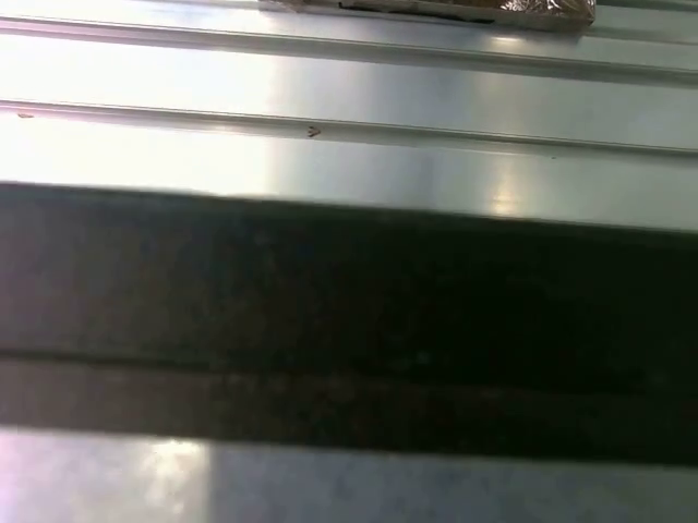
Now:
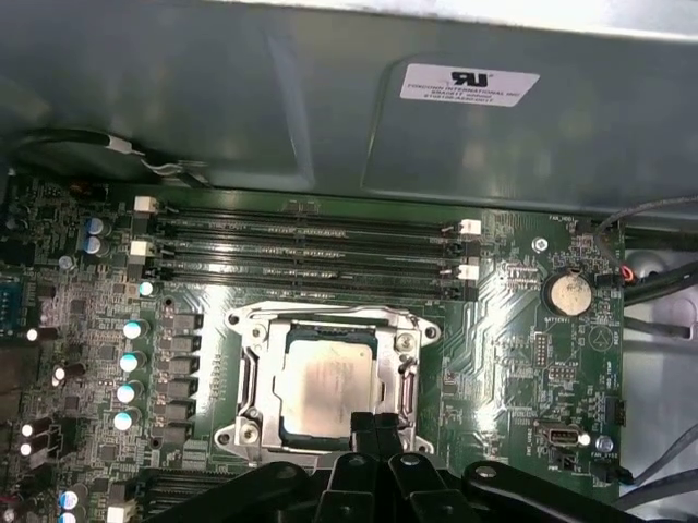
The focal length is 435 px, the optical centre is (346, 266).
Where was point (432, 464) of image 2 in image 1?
on the gripper
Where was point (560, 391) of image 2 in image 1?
out of view
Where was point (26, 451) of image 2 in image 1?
out of view
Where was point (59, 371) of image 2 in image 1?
out of view
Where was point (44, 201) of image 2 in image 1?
out of view
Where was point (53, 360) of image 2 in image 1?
out of view
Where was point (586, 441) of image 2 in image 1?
out of view
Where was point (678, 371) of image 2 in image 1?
out of view
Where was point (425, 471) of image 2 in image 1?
on the gripper
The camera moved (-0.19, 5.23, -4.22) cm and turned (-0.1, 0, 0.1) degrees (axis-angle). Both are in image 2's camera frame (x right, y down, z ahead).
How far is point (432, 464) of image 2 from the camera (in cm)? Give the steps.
In image 1: it moves with the camera, so can't triangulate
Estimated depth ~ 11.3 cm
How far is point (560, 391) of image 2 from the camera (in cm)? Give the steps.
In image 1: out of view, so can't triangulate
Estimated depth ~ 20.8 cm
